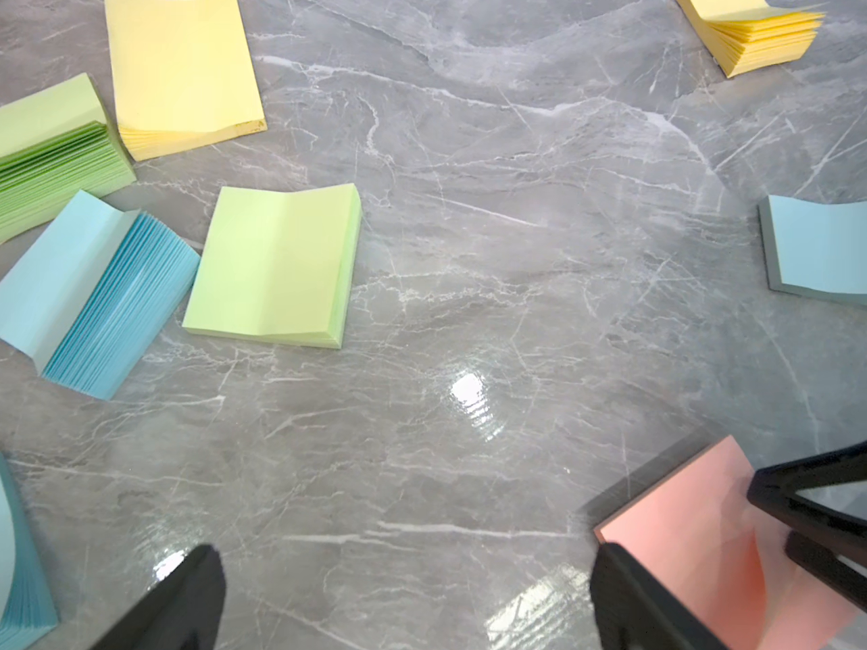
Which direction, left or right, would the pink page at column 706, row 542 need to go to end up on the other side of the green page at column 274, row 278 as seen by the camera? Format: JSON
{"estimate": "left"}
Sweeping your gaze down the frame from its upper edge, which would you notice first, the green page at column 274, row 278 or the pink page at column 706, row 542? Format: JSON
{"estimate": "the green page"}
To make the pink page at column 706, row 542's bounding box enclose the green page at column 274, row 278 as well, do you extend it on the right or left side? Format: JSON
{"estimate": "left"}
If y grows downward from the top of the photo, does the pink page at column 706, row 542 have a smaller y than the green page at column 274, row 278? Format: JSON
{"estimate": "no"}
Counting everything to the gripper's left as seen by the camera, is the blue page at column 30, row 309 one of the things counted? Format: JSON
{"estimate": "yes"}
